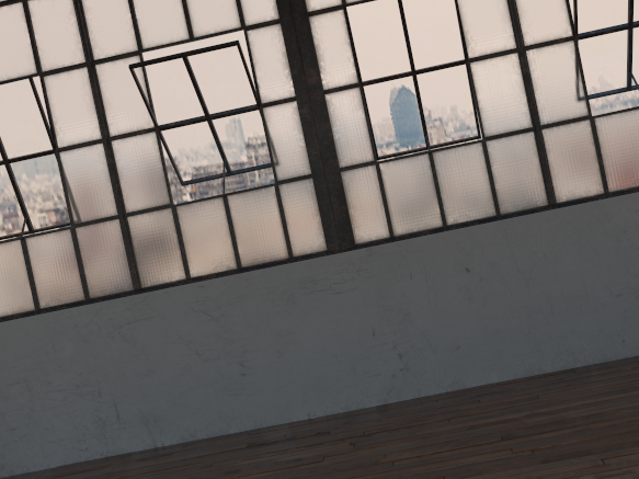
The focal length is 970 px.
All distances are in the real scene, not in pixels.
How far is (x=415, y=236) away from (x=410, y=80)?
0.88 metres

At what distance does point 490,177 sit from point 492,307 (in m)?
0.73

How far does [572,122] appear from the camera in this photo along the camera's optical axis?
5392 millimetres

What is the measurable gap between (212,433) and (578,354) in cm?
212

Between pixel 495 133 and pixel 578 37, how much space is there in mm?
692

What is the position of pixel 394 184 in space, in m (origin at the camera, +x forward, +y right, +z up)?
(5.51, 0.42, 0.31)

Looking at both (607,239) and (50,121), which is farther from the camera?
(50,121)

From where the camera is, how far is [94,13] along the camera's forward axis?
223 inches

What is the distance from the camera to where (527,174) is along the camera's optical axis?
214 inches

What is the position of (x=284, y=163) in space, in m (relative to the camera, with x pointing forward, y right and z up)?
(5.58, -0.20, 0.43)

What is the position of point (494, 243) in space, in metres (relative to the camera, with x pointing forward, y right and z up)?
(5.39, 0.98, -0.02)

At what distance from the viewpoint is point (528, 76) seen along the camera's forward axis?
539cm

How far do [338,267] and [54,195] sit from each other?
5.78 feet

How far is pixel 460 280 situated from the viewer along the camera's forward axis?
213 inches

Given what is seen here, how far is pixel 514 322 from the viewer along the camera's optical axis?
539cm

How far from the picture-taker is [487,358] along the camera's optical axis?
5409mm

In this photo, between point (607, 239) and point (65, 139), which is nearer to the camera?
point (607, 239)

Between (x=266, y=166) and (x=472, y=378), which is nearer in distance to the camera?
(x=472, y=378)

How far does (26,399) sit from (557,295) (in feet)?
10.2

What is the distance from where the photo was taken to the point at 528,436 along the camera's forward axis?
4.07 meters

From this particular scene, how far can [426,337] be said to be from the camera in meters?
5.44
